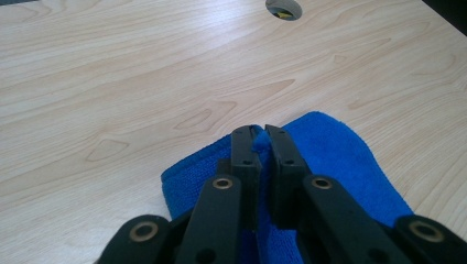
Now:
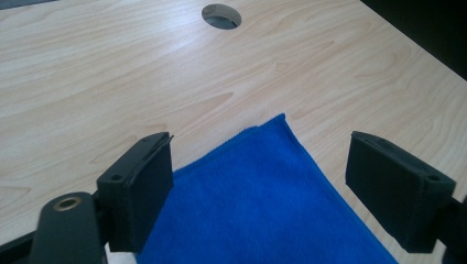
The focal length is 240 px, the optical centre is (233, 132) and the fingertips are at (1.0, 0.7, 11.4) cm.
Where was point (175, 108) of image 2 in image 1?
[244, 88]
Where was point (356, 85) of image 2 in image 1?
[412, 82]
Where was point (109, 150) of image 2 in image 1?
[189, 119]
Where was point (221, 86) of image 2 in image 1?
[284, 72]
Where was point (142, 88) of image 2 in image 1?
[215, 68]
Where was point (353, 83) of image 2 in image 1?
[408, 80]
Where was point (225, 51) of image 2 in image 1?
[287, 40]
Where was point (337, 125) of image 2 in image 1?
[391, 119]
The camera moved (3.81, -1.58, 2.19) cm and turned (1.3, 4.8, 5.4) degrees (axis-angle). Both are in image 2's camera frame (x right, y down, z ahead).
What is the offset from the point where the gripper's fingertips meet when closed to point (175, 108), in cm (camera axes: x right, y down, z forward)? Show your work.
Same point in image 1: (244, 88)
Lens distortion: small
With the camera's turn undone = (244, 88) rotated by (-1.3, -4.8, -5.4) degrees = (220, 94)
Disparity in x = 220 - 175 = 45 px
Pixels from centre = 220 - 233 = -13 px
Depth = (focal length · move right - pixels from centre · move ahead) / disparity = (240 · 3.81 - (-13) · 2.19) / 45 = (914.4 - (-28.47)) / 45 = 942.87 / 45 = 21.0 cm
Right of the camera = (x - centre x) · depth / focal length = (175 - 233) · 21.0 / 240 = -5.1 cm
Down from the camera = (y - centre y) · depth / focal length = (108 - 132) · 21.0 / 240 = -2.1 cm
Offset = (right, down, depth) - fingertips = (-5.1, -2.1, 21.0) - (1.0, 0.7, 11.4) = (-6.1, -2.8, 9.6) cm
Would closing now pinch that exact spot? no
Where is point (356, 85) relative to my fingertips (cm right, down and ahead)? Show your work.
Same point in image 1: (412, 82)
Lens distortion: small
With the camera's turn undone = (412, 82) rotated by (-1.3, -4.8, -5.4) degrees = (377, 76)
Disparity in x = 377 - 356 = 21 px
Pixels from centre = 377 - 233 = 144 px
Depth = (focal length · move right - pixels from centre · move ahead) / disparity = (240 · 3.81 - 144 · 2.19) / 21 = (914.4 - 315.36) / 21 = 599.04 / 21 = 28.5 cm
Right of the camera = (x - centre x) · depth / focal length = (356 - 233) · 28.5 / 240 = 14.6 cm
Down from the camera = (y - centre y) · depth / focal length = (85 - 132) · 28.5 / 240 = -5.6 cm
Offset = (right, down, depth) - fingertips = (14.6, -5.6, 28.5) - (1.0, 0.7, 11.4) = (13.6, -6.3, 17.1) cm
Would closing now pinch that exact spot? no
